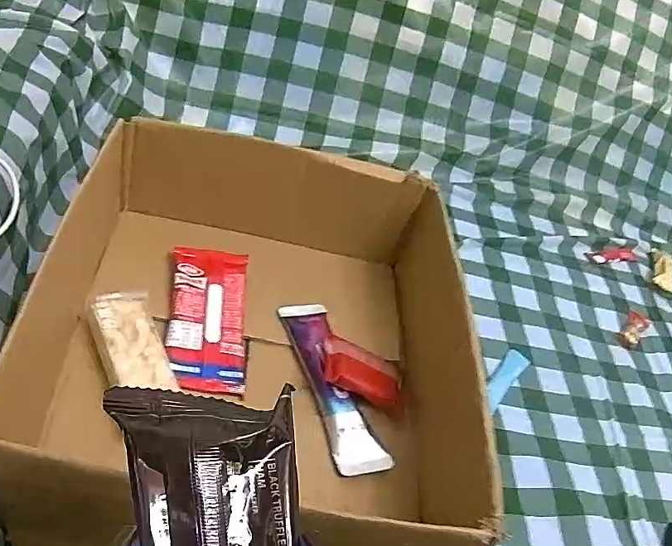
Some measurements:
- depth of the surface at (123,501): 266 millimeters
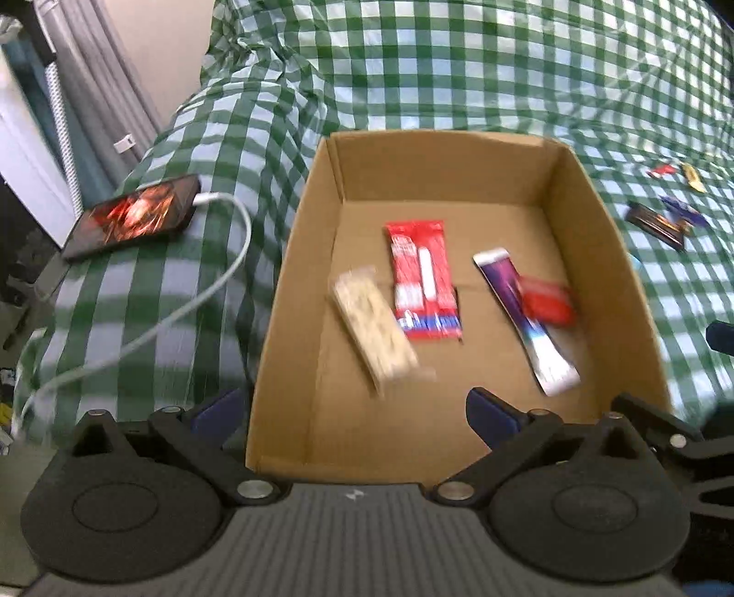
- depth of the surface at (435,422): 267 millimeters
